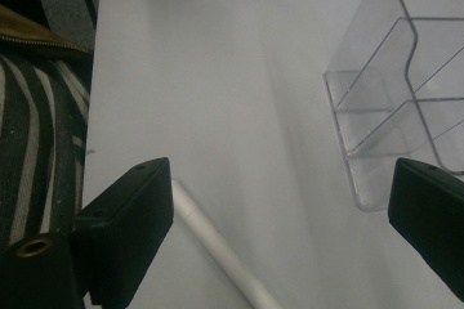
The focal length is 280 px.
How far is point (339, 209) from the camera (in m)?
0.205
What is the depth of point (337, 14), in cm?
28.7
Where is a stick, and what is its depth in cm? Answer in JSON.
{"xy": [215, 249], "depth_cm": 17.1}
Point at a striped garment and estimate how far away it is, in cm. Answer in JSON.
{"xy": [23, 143], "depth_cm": 19.9}
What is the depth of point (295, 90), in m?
0.242
